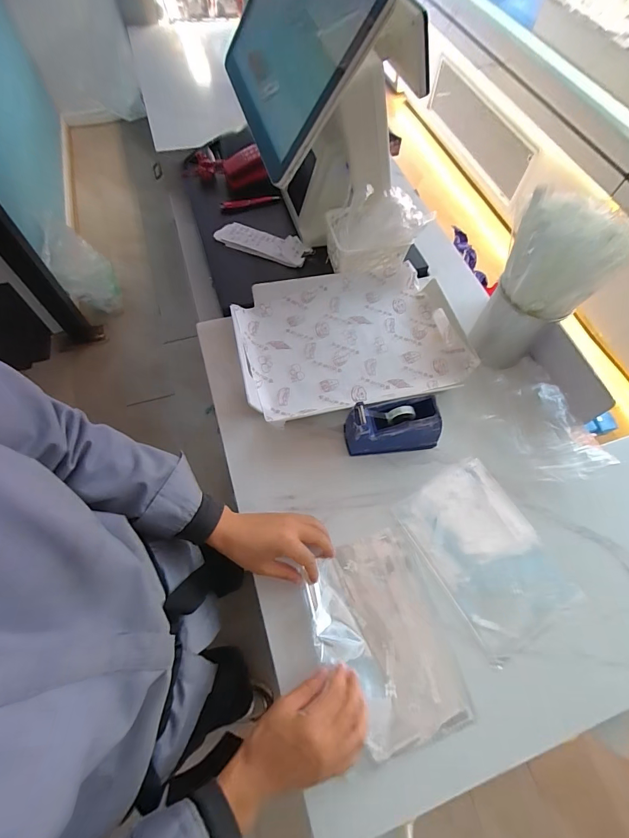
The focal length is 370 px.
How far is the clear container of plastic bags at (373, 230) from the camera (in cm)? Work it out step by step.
Edges: (326, 218), (433, 218)
True size: about 19.8 cm
Size in the image = 433 - 326 = 107 px
Distance = focal length * true size / size in the image = 370 * 19.8 / 107 = 68.5 cm
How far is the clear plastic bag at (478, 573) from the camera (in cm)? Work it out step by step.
Edges: (430, 480), (540, 635)
True size: about 26.6 cm
Size in the image = sqrt((540 - 430)^2 + (635 - 480)^2) = 190 px
Distance = focal length * true size / size in the image = 370 * 26.6 / 190 = 51.8 cm
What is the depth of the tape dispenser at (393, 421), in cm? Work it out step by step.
Edges: (343, 432), (442, 420)
True size: about 14.7 cm
Size in the image = sqrt((442 - 343)^2 + (432 - 420)^2) = 100 px
Distance = focal length * true size / size in the image = 370 * 14.7 / 100 = 54.4 cm
